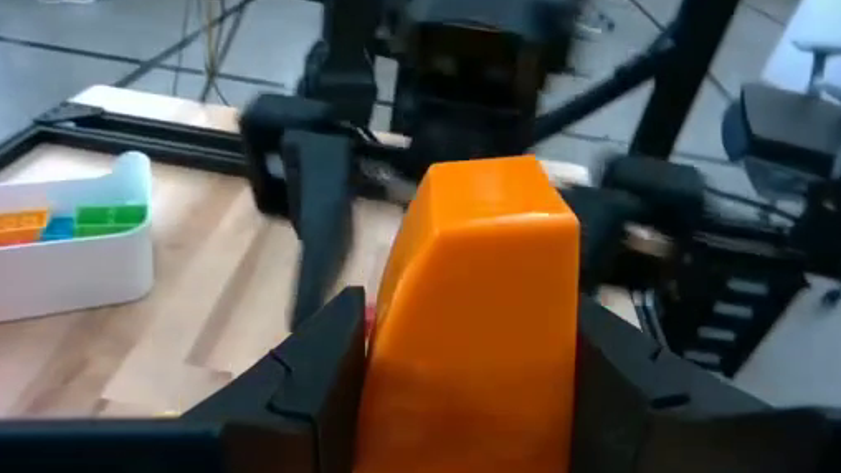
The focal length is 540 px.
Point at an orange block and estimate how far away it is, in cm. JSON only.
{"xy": [465, 422], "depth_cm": 8.1}
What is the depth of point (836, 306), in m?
2.020
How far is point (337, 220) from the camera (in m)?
0.204
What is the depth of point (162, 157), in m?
0.670
